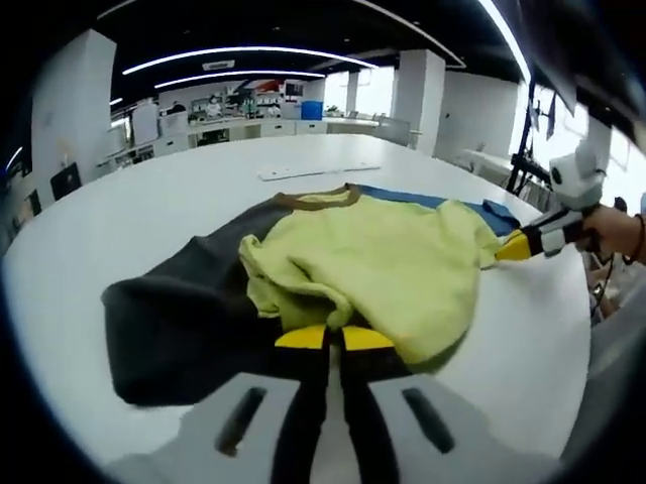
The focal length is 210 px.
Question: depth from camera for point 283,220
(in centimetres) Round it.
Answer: 25 centimetres

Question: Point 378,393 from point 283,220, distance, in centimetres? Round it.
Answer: 22 centimetres

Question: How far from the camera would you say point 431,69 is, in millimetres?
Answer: 2743 millimetres

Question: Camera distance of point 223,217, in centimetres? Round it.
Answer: 26 centimetres

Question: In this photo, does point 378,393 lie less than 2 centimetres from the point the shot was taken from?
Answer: nope

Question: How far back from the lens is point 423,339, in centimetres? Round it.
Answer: 11 centimetres

